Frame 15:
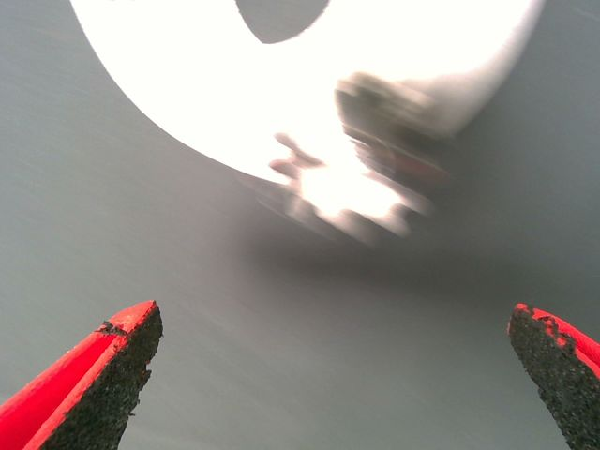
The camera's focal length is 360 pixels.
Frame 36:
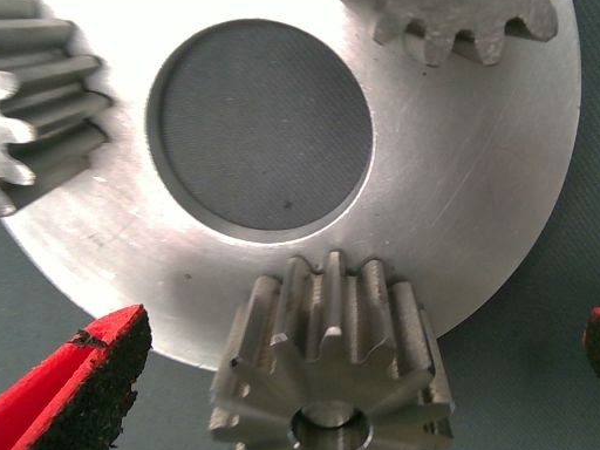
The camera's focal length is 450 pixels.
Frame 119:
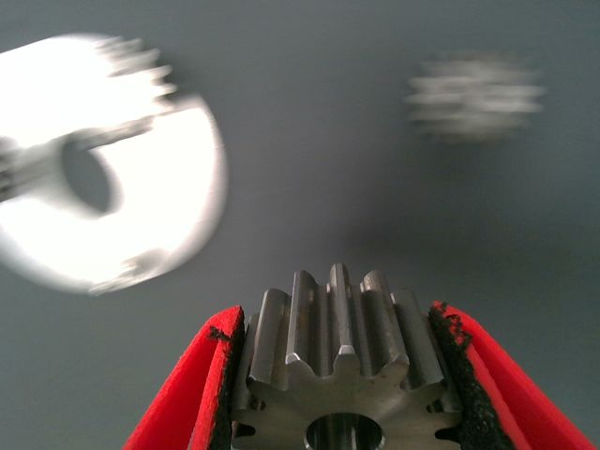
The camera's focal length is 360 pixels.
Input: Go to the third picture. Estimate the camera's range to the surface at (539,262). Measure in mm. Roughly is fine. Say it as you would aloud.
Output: two hundred seventeen millimetres
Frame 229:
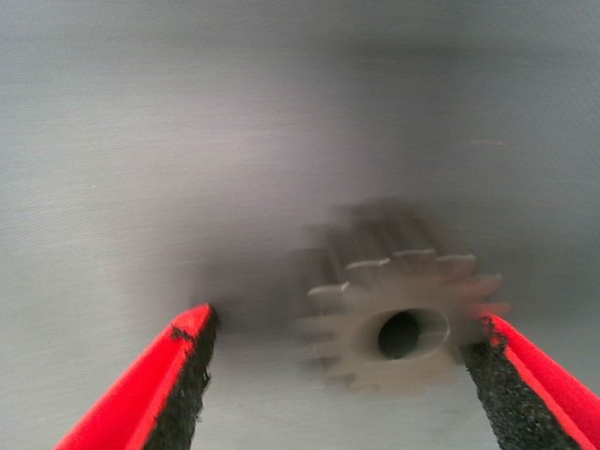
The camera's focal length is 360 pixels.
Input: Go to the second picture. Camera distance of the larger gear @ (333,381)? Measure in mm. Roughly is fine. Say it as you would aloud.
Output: eighty-six millimetres
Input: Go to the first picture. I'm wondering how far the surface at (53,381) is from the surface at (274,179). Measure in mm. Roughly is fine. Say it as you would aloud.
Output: ninety-two millimetres
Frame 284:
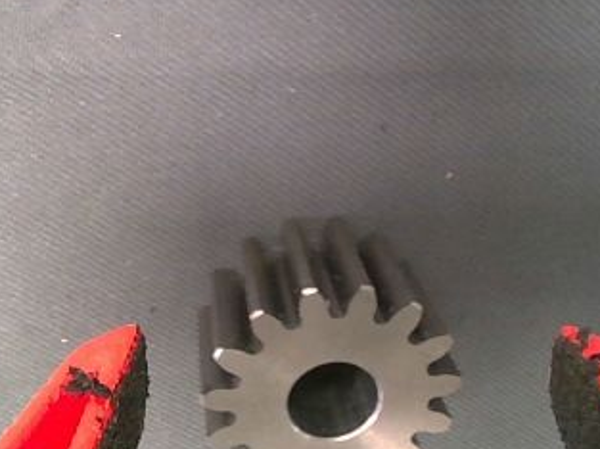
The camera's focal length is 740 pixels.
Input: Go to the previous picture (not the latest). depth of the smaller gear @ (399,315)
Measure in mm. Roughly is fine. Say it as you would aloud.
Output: seventy-eight millimetres
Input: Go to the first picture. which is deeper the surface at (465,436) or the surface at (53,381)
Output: the surface at (465,436)
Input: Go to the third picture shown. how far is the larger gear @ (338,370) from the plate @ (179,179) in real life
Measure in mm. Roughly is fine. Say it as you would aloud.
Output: one hundred fifty-seven millimetres
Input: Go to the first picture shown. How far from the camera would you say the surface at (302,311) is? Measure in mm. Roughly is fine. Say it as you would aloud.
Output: one hundred sixty-eight millimetres
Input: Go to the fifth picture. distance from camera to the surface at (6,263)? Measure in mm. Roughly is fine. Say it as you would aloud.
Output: one hundred thirty-three millimetres
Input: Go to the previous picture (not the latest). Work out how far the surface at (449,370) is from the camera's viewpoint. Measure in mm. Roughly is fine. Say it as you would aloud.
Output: eighty-four millimetres
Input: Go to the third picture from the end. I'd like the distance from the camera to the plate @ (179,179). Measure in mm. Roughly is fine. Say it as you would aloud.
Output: one hundred ninety-seven millimetres
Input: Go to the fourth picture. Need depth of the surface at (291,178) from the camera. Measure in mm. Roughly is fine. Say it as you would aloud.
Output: eighty-one millimetres
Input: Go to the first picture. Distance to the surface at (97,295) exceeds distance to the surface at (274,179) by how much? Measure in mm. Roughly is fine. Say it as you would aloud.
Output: thirty-nine millimetres
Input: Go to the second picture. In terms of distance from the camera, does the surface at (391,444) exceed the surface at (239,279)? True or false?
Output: false
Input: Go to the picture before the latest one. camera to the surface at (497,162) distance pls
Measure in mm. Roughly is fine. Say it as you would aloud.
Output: eighty-five millimetres
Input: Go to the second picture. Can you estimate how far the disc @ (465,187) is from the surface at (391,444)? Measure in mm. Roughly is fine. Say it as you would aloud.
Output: fifty-nine millimetres
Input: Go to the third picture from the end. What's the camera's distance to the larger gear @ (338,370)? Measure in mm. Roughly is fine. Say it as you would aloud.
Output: sixty-nine millimetres
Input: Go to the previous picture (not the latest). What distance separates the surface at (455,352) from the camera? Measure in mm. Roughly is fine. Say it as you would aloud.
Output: eighty-one millimetres
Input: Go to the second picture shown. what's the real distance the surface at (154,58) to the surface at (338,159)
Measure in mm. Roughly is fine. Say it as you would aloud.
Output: forty-six millimetres
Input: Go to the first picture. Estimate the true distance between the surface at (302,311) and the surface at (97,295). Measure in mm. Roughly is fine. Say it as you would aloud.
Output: one hundred two millimetres
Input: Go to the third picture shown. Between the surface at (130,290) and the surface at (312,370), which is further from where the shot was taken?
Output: the surface at (130,290)
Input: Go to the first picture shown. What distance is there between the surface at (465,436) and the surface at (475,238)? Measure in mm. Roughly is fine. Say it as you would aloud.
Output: one hundred eighteen millimetres
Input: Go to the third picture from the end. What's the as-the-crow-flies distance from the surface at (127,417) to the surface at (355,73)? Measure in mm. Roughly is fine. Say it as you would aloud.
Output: two hundred eighty-one millimetres
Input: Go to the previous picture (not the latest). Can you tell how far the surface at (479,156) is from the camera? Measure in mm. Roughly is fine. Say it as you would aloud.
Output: eighty-four millimetres
